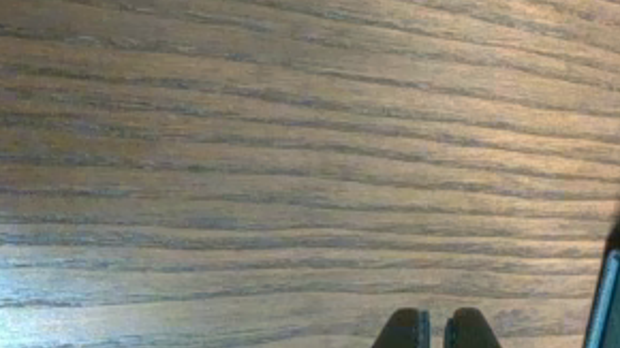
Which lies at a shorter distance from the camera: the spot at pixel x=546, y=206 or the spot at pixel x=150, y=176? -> The spot at pixel x=150, y=176 sits closer.
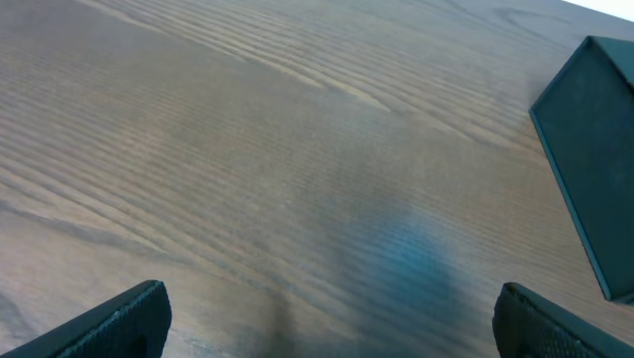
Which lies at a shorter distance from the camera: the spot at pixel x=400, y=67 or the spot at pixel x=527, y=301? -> The spot at pixel x=527, y=301 sits closer.
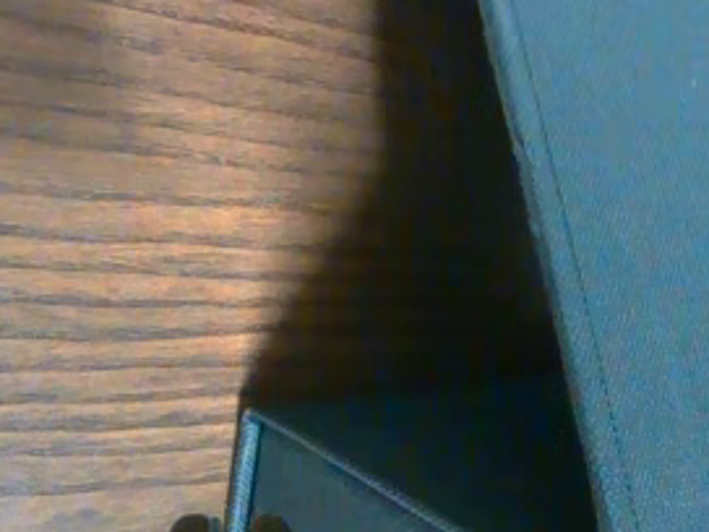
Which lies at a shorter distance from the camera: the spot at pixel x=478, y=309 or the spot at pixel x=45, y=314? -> The spot at pixel x=45, y=314 sits closer.
